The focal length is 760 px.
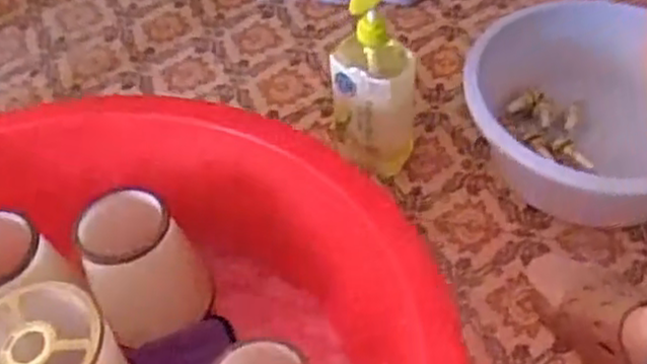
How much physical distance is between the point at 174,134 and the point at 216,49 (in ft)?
1.60

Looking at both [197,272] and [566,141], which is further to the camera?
[566,141]

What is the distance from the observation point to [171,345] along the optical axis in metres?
0.83

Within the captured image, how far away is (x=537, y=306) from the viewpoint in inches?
34.05

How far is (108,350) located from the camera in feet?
2.63

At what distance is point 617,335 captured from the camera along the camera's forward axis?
765 millimetres

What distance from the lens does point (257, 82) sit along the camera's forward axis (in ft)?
3.94

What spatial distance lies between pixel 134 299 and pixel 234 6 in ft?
2.25

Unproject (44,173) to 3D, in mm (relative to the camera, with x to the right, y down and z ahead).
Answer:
(-303, -10, 861)

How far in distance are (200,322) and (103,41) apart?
658mm

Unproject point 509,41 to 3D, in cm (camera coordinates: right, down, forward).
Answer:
(25.9, -19.6, 102.9)

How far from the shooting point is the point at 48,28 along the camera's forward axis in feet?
4.21

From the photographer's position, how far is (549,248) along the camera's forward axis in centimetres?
90.9

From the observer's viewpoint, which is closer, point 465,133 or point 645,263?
point 645,263

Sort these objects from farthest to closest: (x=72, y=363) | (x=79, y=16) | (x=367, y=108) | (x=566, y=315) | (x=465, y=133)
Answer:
(x=79, y=16)
(x=465, y=133)
(x=367, y=108)
(x=566, y=315)
(x=72, y=363)

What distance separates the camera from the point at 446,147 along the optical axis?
3.456 feet

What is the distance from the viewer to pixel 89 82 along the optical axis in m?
1.22

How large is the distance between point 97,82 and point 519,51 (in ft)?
2.14

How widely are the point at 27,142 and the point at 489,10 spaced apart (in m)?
0.80

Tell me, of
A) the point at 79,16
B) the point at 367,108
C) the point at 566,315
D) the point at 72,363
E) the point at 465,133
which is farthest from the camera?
the point at 79,16

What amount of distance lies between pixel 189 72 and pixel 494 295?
614 mm

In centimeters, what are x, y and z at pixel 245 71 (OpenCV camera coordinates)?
(-12.1, -17.5, 120.4)

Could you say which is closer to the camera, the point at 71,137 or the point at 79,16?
the point at 71,137
